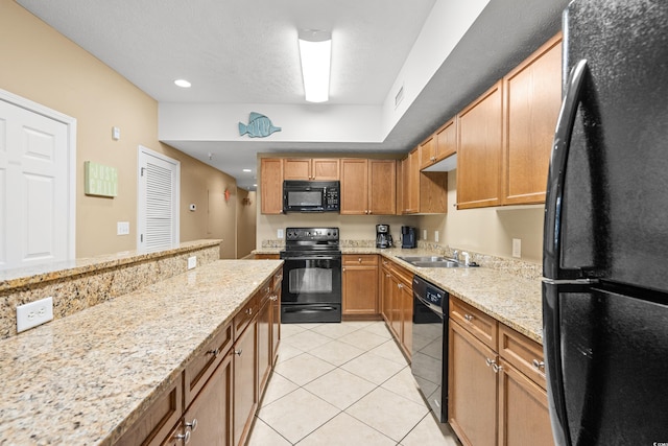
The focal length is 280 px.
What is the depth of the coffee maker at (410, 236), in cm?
392.0
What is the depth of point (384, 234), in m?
4.07
